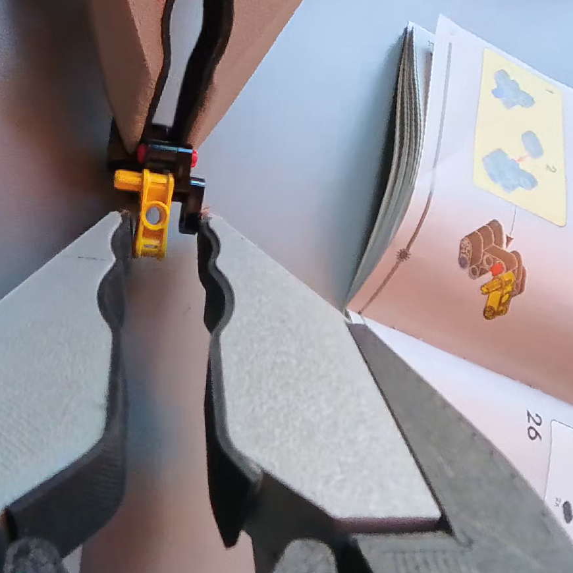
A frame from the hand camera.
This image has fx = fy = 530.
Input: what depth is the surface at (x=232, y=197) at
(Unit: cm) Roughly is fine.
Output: 17
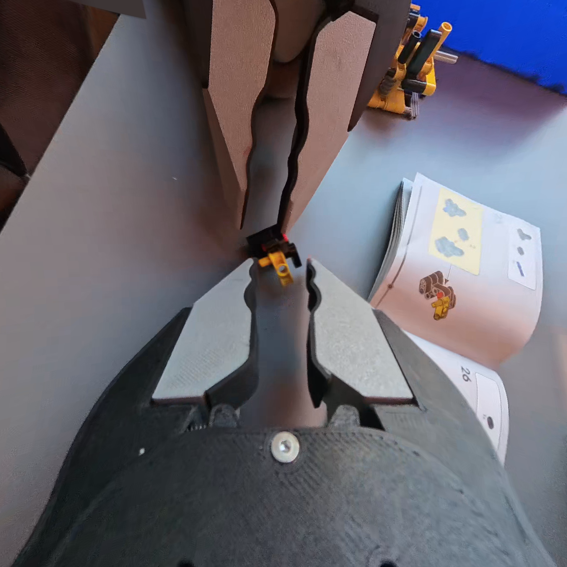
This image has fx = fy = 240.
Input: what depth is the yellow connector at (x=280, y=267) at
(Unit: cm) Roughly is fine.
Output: 15
